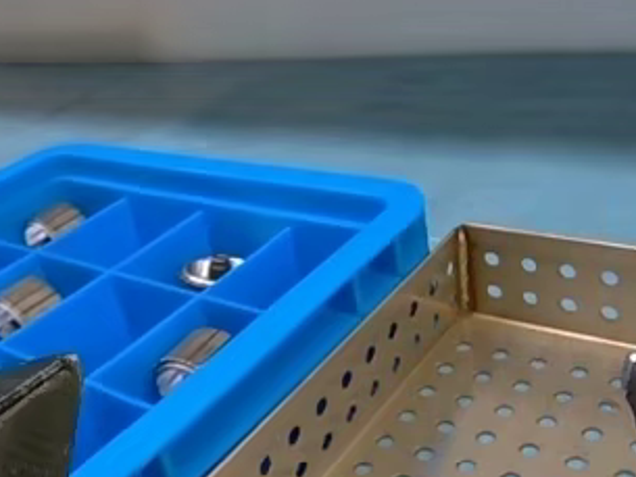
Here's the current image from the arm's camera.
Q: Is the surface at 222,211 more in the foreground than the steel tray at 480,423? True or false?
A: false
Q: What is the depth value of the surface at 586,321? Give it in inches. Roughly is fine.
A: The depth is 12 inches.
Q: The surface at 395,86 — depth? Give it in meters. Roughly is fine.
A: Depth: 0.58 meters.
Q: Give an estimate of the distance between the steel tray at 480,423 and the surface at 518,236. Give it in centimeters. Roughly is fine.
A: Somewhere around 7 centimeters.
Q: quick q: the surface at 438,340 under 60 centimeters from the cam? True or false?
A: true
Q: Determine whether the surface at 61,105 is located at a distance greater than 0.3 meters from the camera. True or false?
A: true
